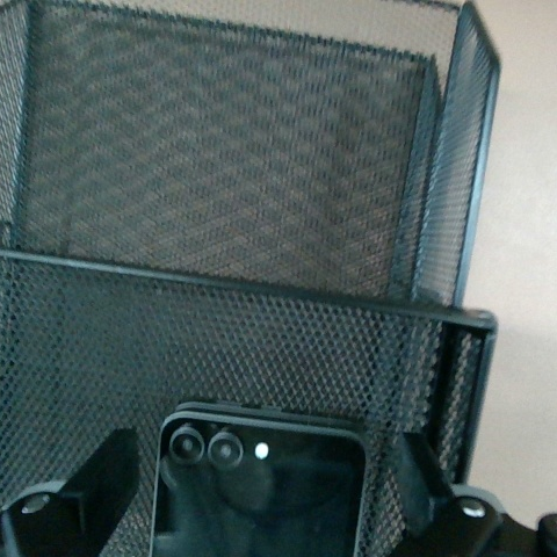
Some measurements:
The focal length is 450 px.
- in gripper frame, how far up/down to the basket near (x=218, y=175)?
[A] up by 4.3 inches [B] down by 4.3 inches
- [A]
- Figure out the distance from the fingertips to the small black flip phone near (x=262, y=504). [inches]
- 0.8 inches
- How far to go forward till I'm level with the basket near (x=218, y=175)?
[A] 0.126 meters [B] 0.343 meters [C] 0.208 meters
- [A]
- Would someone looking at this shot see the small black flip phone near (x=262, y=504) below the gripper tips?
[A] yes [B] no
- [A]
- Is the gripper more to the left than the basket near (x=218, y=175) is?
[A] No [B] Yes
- [A]
